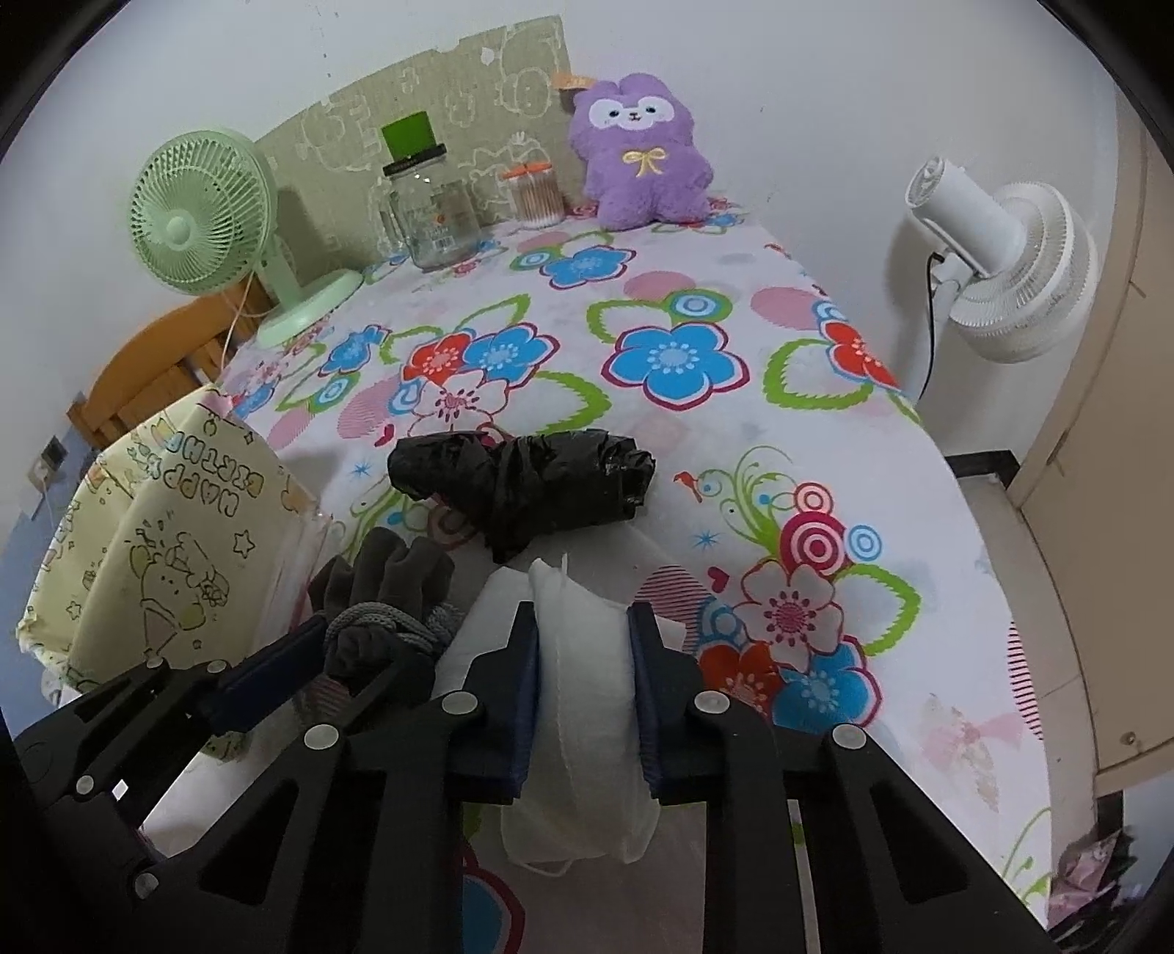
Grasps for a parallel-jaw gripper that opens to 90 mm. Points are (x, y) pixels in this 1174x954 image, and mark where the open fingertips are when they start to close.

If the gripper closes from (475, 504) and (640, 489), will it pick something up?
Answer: No

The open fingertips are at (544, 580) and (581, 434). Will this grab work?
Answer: Yes

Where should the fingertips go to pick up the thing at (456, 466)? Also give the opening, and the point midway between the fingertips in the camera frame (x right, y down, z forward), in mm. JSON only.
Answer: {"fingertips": [[511, 581], [511, 430]], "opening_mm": 81, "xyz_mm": [-30, -3, 185]}

